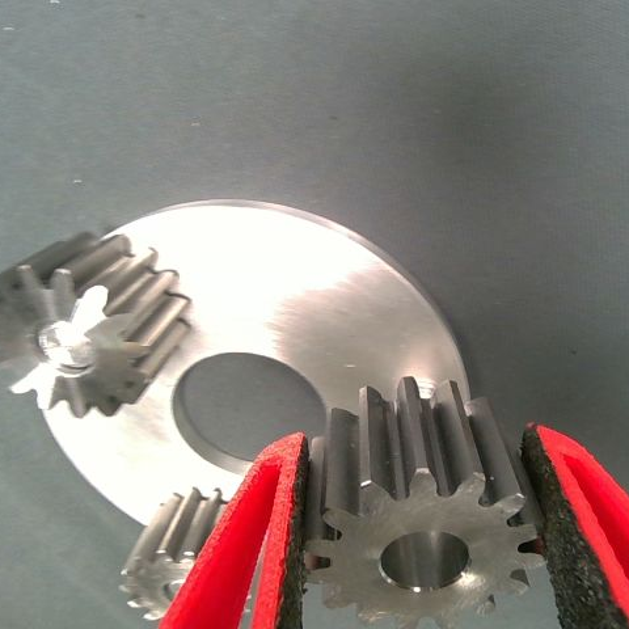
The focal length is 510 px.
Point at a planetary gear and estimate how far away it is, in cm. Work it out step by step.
Location: (422, 530)
Endpoints: (309, 519), (528, 489)
Size in pixels = sqrt((528 - 309)^2 + (519 - 489)^2) = 221 px
Real size ≈ 3.6 cm
Distance = focal length * real size / size in pixels = 510 * 3.6 / 221 = 8.3 cm
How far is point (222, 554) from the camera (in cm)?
6.8
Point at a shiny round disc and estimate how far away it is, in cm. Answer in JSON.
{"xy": [285, 287], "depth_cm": 14.0}
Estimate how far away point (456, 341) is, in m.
0.15
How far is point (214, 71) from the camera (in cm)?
12.1
